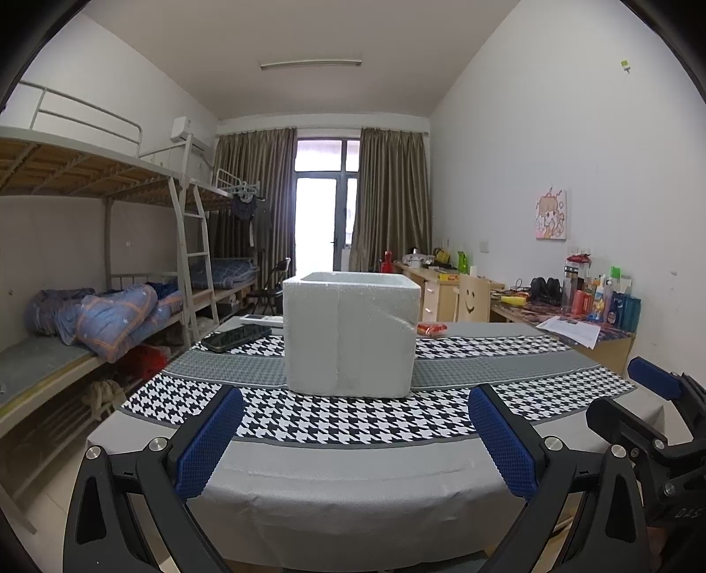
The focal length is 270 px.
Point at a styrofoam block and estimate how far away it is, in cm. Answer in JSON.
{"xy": [349, 325], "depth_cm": 34.5}
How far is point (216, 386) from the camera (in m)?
0.37
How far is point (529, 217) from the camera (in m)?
1.51
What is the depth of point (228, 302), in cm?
305.3
